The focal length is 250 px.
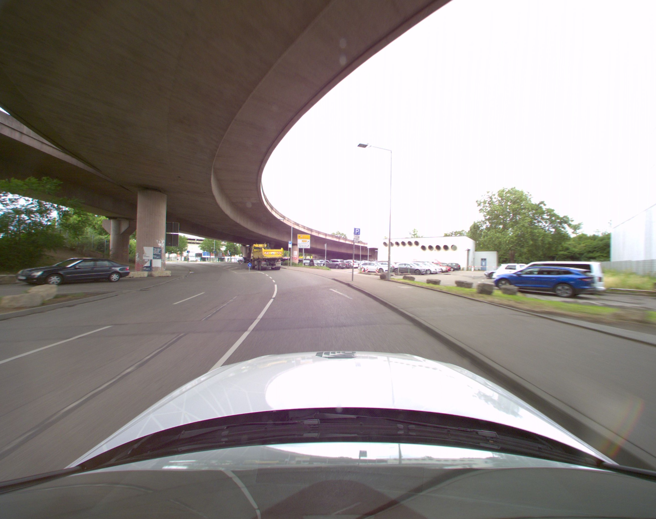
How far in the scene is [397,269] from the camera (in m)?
31.0

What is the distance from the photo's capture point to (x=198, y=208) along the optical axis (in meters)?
26.7

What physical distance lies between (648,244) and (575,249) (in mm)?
38993

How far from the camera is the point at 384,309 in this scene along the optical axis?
7.35 meters

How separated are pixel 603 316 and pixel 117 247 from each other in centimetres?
4527

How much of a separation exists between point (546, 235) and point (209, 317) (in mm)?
61801

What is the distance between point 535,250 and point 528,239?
10614 mm

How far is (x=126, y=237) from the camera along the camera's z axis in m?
34.3

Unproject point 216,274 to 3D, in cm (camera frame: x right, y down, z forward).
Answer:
(-1180, 166, 2487)

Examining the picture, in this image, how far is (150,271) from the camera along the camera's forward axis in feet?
66.3

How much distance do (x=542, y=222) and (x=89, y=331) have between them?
66884mm

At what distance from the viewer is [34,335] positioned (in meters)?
5.28

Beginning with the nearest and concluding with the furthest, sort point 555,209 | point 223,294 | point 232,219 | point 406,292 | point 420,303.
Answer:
point 420,303 < point 406,292 < point 223,294 < point 232,219 < point 555,209

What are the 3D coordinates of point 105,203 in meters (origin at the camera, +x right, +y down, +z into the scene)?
(-27.76, -6.53, 30.00)

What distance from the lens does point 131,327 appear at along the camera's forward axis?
5.87m

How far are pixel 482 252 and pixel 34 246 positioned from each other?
6805cm

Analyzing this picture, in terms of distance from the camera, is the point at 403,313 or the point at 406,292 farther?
the point at 406,292

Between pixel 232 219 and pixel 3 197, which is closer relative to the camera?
pixel 3 197

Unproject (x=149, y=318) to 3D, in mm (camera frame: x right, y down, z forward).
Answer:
(-5068, 1657, 6781)

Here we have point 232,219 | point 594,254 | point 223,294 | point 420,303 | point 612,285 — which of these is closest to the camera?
point 420,303

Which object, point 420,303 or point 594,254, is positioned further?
point 594,254

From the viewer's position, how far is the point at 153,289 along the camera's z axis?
13782mm

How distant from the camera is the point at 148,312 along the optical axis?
7.52m
